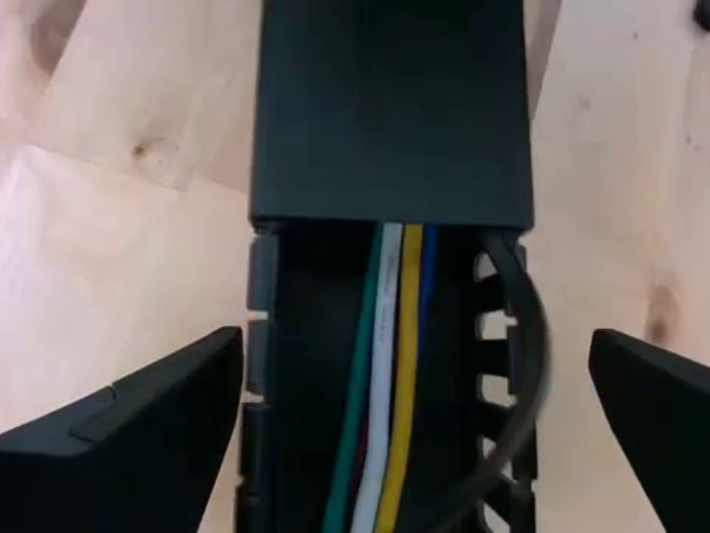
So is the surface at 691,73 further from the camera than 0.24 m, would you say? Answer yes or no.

no

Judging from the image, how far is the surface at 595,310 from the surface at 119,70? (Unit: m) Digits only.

0.148

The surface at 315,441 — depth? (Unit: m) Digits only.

0.118

